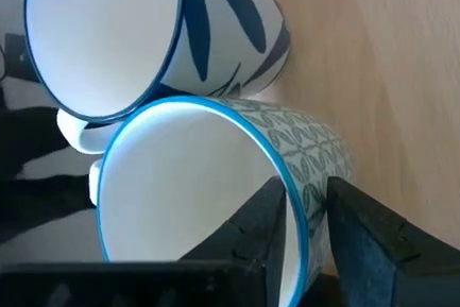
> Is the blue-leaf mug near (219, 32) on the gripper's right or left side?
left
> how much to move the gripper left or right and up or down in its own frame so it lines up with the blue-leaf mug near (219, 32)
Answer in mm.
left by 30, up by 47
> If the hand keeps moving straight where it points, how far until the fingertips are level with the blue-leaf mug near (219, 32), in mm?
28
